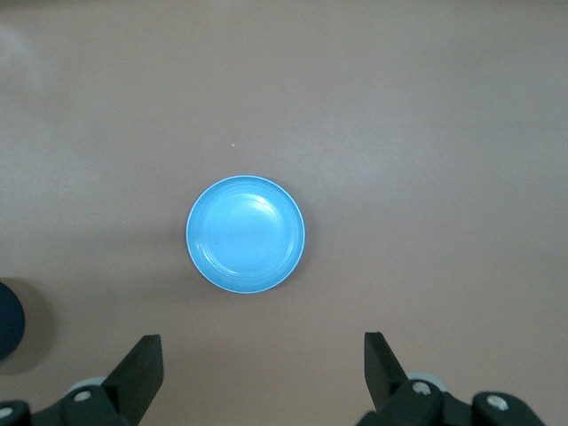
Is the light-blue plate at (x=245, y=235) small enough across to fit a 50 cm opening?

Yes.

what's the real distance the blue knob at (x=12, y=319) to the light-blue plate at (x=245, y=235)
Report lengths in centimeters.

About 42.3 cm.

